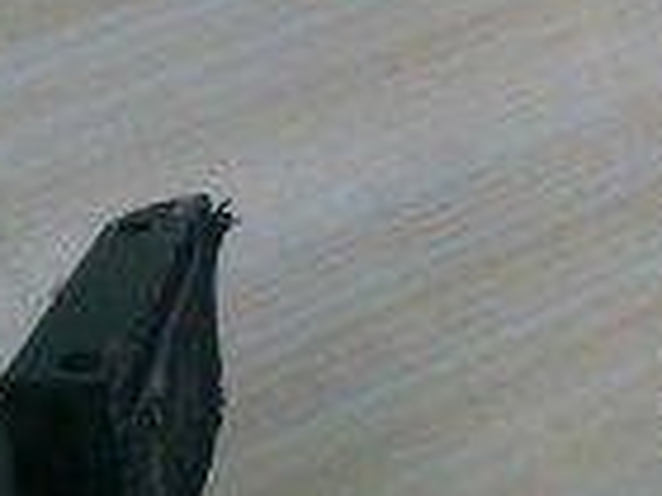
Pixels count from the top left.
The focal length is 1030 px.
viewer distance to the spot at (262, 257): 15 cm
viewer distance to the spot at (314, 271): 15 cm
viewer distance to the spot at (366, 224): 15 cm
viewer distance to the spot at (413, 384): 15 cm
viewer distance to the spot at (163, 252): 9 cm
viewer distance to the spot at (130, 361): 7 cm
